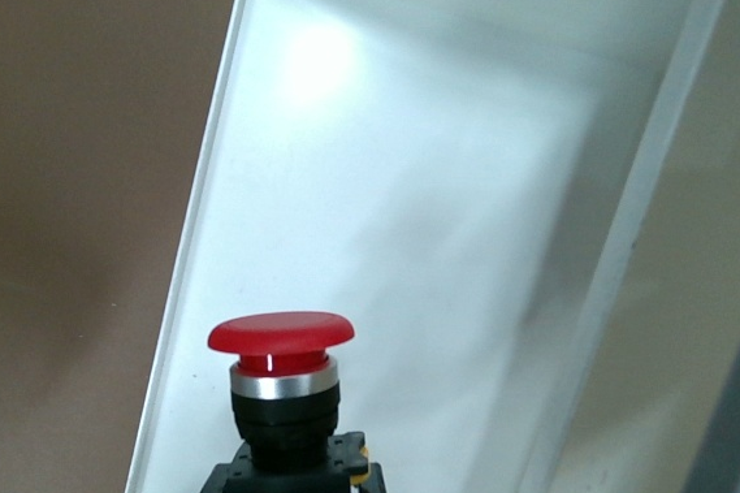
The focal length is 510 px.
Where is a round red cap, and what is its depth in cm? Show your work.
Position in the image: (281, 342)
Edge pixels: (214, 348), (347, 339)
Span in the image = √((347 - 214)² + (348 - 339)²) = 133 px
Physical span ≈ 3.6 cm
Distance = focal length × physical span / span in the image = 510 × 3.6 / 133 = 13.8 cm
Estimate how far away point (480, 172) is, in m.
0.206
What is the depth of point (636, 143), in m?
0.203
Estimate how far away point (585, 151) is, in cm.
20.4
